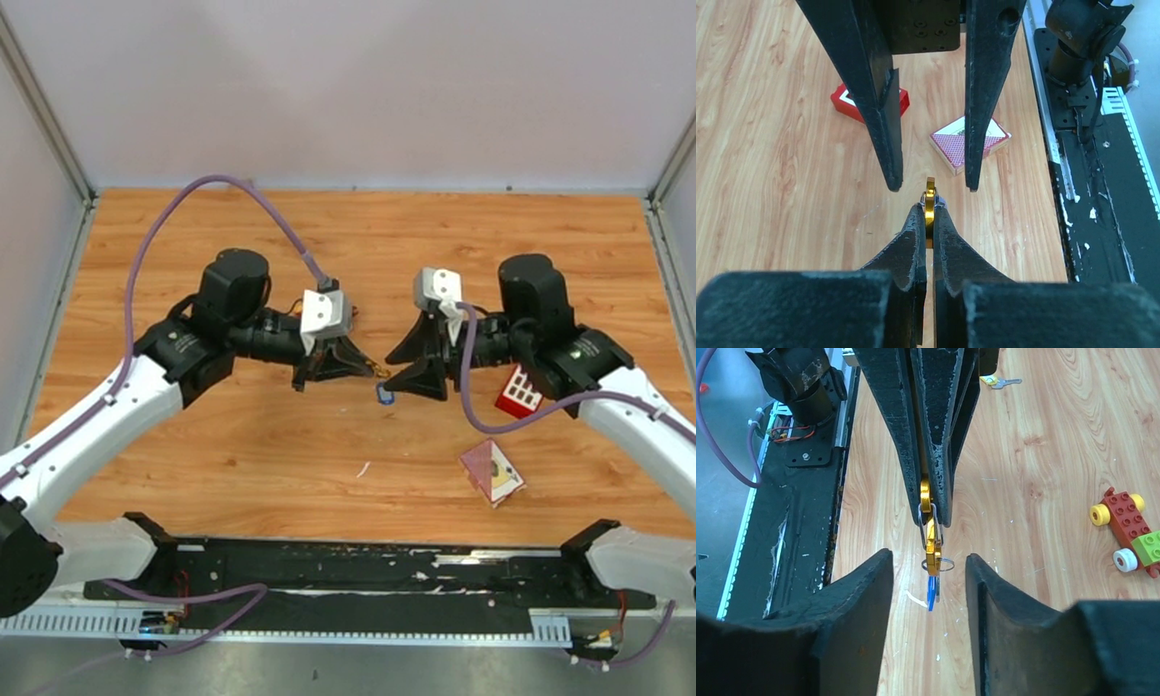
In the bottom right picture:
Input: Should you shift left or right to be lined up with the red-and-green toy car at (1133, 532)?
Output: Right.
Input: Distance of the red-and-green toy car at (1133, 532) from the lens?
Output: 37.2 cm.
